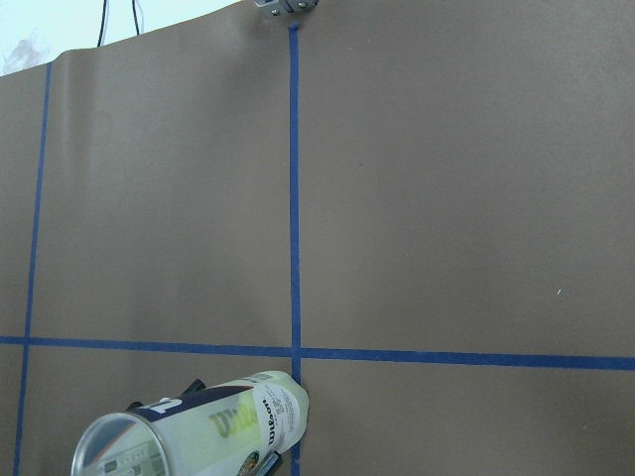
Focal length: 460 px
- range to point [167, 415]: 29.2 centimetres
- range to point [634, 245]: 36.2 centimetres
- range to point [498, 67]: 42.0 centimetres
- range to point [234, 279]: 50.1 centimetres
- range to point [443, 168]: 42.8 centimetres
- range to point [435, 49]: 44.5 centimetres
